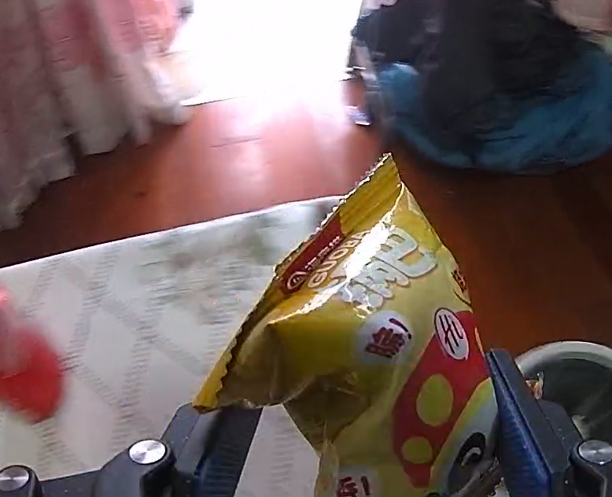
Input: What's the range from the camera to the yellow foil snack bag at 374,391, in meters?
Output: That's 0.08 m.
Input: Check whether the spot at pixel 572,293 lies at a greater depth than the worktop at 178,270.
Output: yes
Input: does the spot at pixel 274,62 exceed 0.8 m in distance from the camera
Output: yes
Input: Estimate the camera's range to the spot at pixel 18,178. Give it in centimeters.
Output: Roughly 94 cm from the viewpoint.
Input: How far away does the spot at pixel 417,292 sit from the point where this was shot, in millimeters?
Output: Close to 91 mm.
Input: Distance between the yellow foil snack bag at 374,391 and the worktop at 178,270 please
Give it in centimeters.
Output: Roughly 32 cm in a straight line.
